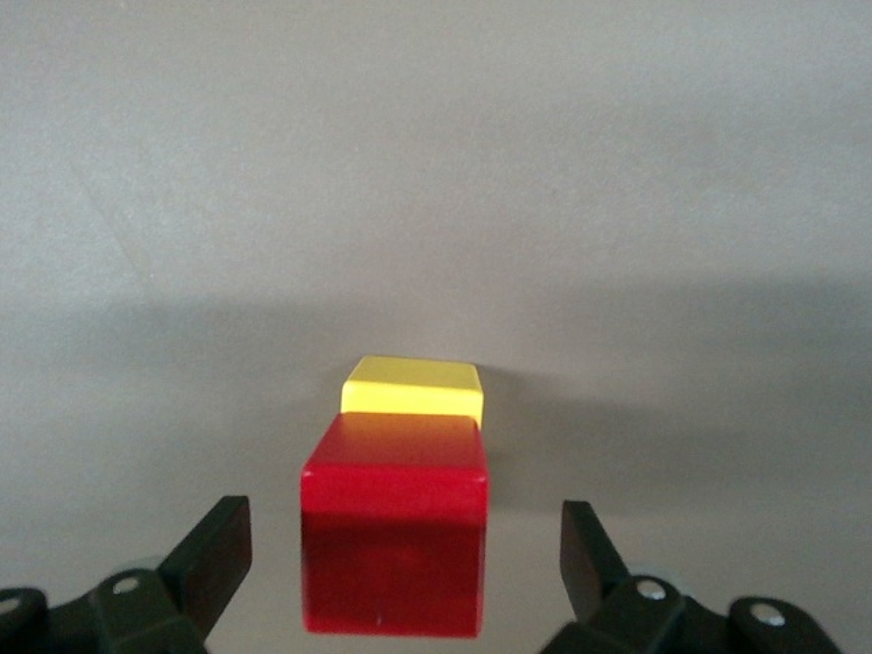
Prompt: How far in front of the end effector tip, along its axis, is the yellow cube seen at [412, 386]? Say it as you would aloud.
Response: three centimetres

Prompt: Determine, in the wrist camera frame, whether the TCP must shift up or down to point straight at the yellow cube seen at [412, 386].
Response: up

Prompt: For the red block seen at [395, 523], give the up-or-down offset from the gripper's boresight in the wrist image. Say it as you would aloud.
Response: one centimetre up

